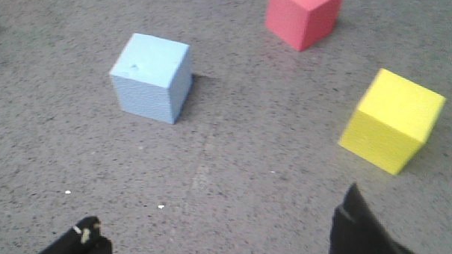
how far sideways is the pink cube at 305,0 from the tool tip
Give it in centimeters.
right: 10.0
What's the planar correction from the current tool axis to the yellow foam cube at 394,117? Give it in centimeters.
right: 15.7, down: 2.5
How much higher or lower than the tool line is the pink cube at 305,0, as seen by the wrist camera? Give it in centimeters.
up: 7.1
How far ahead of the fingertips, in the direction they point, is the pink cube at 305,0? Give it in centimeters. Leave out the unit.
34.4
